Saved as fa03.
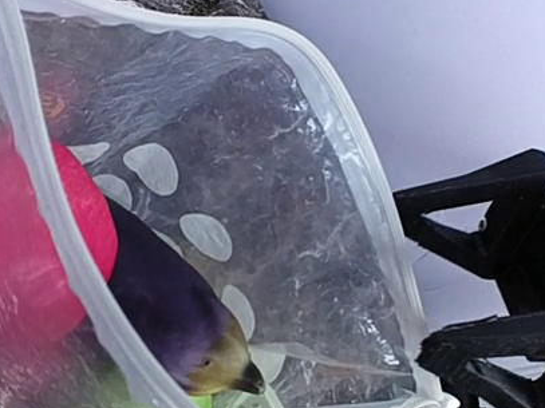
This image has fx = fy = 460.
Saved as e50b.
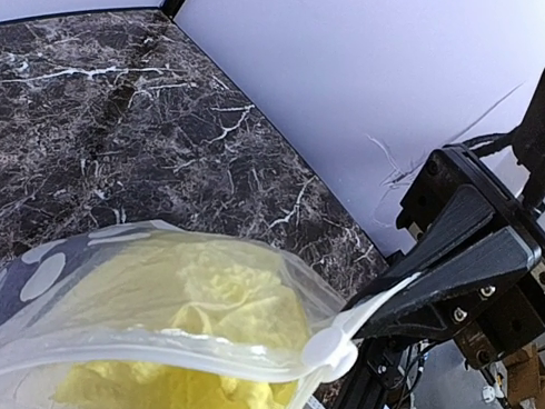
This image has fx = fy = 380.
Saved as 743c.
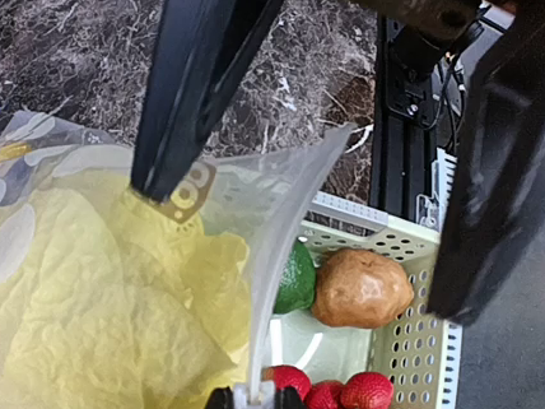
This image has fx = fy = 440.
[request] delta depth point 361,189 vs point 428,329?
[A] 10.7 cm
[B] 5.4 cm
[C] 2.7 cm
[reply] A
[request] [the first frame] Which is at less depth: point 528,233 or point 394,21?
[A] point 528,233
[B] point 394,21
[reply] A
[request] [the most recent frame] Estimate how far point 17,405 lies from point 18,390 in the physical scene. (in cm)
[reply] 0.5 cm
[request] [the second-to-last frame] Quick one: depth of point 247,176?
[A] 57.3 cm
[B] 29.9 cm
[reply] A
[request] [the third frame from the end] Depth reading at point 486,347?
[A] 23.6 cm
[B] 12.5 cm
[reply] B
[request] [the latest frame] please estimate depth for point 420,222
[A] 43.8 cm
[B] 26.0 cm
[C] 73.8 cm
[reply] A
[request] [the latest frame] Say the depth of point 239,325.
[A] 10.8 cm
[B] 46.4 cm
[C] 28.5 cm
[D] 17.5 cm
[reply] A
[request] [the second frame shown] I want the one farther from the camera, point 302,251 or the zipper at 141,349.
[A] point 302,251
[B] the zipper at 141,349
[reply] A
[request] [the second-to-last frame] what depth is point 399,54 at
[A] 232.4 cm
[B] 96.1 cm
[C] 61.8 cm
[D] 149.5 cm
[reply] C
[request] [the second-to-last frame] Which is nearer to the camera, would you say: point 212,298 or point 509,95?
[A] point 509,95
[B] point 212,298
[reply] B
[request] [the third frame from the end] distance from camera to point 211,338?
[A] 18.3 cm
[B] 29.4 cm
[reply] A
